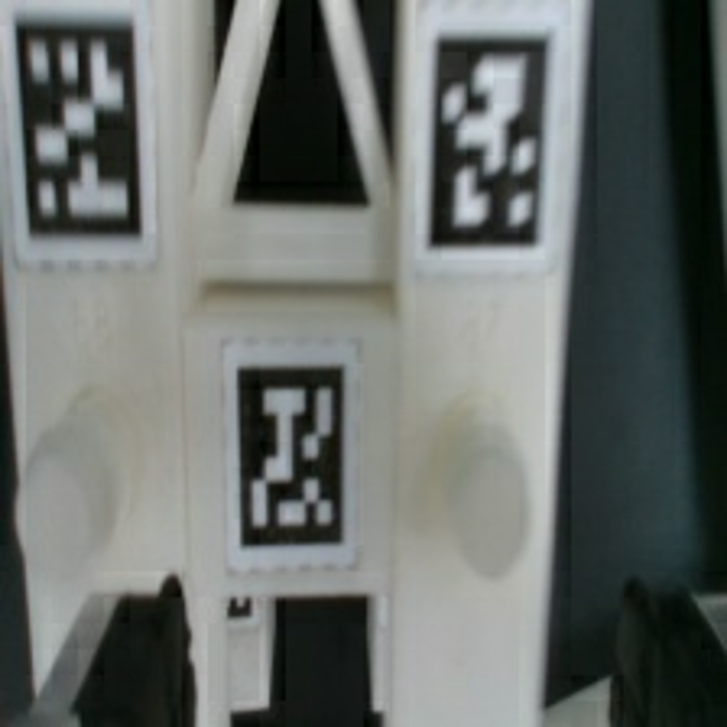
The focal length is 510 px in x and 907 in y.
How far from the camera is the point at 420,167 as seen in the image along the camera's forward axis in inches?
3.55

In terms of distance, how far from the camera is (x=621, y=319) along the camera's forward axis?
197 millimetres

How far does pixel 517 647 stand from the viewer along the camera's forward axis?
10.3 cm

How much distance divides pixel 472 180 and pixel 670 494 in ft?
0.531

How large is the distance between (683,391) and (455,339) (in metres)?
0.151

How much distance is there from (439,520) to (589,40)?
0.440ft

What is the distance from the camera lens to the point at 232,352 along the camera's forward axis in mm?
95

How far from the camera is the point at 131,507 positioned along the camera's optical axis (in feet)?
0.324

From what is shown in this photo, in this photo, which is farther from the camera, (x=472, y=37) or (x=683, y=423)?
(x=683, y=423)

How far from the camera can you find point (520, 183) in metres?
0.091

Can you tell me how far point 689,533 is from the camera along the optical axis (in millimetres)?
208

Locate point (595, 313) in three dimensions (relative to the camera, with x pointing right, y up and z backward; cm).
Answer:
(8.7, 1.0, -19.6)

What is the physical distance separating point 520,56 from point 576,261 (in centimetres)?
11.8

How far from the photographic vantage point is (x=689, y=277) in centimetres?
19.5

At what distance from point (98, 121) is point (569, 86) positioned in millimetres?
82

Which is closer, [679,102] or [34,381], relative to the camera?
[34,381]

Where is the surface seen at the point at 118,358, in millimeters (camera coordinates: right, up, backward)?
(-47, 0, -96)

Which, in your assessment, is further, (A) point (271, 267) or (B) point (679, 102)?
(B) point (679, 102)

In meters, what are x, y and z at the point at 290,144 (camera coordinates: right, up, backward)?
(-0.028, 0.044, -0.186)

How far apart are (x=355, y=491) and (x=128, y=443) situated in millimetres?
43

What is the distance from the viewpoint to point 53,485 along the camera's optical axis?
0.278 ft
